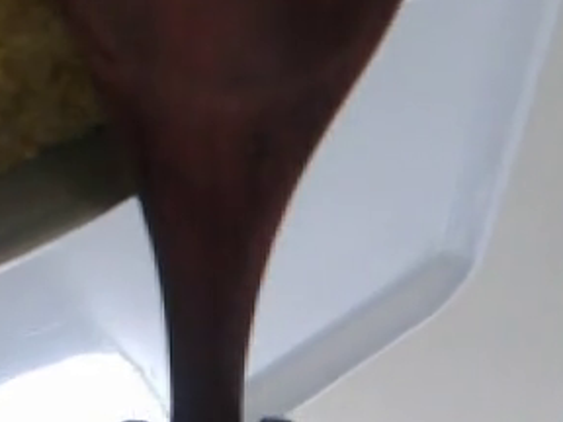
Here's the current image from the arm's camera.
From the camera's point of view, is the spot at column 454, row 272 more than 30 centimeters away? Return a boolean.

True

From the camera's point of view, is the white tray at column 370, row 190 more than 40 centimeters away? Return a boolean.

False

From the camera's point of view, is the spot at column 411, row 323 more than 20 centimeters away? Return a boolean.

True

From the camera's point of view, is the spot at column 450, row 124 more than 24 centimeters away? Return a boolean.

True

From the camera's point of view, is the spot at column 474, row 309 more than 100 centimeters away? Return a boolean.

False

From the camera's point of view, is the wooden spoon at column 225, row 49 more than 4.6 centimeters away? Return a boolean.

True

